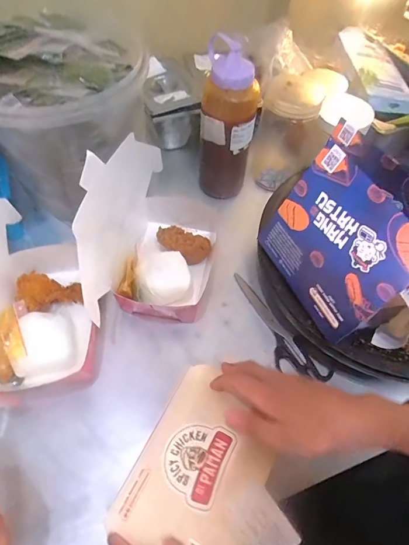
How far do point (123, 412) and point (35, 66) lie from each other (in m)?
0.45

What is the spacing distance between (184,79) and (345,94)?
286 millimetres

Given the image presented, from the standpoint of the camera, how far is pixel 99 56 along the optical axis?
479 mm

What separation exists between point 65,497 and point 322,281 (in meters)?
0.39

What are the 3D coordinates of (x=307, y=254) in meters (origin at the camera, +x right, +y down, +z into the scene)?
(0.127, -0.022, 0.440)

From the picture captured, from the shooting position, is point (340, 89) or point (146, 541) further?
point (340, 89)

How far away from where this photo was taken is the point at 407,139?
713 millimetres

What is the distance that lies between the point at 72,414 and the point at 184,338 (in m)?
0.17

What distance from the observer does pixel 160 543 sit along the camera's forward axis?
0.32 m

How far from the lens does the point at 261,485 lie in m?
0.33

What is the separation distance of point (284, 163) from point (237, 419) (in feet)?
1.71

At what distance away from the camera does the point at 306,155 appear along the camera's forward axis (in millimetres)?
666

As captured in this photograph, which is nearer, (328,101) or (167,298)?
(167,298)

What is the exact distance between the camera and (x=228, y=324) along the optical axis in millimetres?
526

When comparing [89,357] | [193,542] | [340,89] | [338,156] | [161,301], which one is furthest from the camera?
[340,89]

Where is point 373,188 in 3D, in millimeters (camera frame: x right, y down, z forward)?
(169, -84, 358)

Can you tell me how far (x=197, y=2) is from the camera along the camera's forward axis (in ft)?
2.74

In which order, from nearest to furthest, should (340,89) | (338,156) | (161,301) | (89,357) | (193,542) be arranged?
1. (193,542)
2. (338,156)
3. (89,357)
4. (161,301)
5. (340,89)

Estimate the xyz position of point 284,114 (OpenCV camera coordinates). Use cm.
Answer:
(12.2, -24.1, 54.5)

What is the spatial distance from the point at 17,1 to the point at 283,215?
0.64 meters

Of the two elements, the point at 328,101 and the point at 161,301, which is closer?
the point at 161,301

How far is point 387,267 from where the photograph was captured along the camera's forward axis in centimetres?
35.9

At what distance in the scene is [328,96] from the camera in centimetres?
63.2
